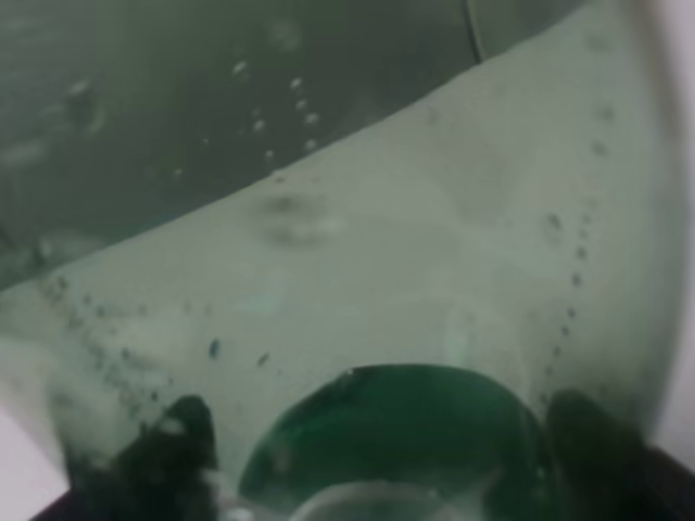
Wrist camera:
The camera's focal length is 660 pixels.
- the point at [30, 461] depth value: 248 millimetres.
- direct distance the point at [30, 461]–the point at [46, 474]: 11 millimetres.
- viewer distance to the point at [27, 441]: 257 millimetres.
